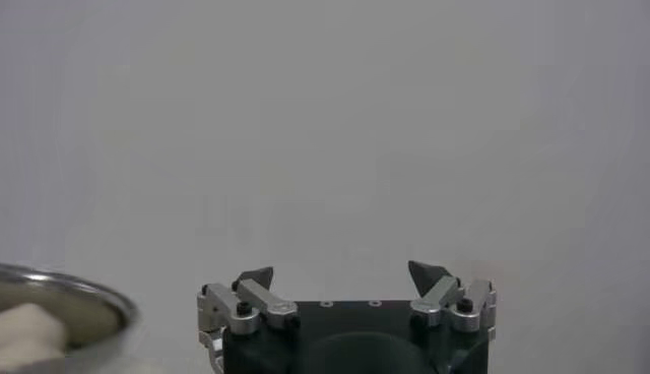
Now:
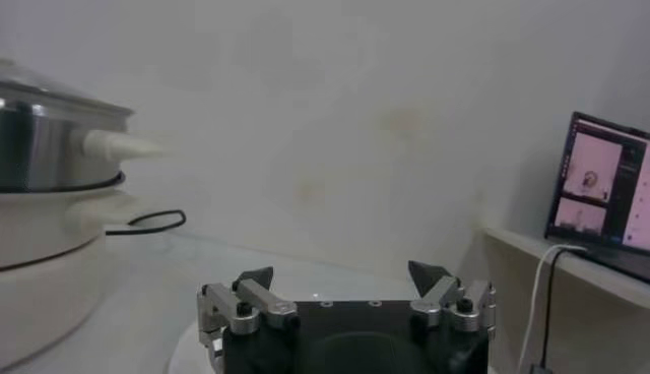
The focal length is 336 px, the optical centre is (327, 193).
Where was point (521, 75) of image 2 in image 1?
[622, 211]
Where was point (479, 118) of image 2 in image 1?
[575, 265]
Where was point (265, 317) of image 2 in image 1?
on the gripper
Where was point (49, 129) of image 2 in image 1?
out of view
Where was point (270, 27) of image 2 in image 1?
[317, 179]
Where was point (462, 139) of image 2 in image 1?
[556, 293]
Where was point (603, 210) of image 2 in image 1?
out of view
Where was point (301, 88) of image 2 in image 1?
[350, 240]
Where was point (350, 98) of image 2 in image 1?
[407, 248]
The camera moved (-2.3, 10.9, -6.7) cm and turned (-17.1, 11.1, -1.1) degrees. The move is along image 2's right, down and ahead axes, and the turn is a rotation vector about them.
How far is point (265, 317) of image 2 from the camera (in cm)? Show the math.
In image 1: it moves with the camera, so can't triangulate
Estimated depth: about 15.3 cm
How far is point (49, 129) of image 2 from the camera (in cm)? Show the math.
In image 1: out of view, so can't triangulate
Estimated depth: about 24.0 cm
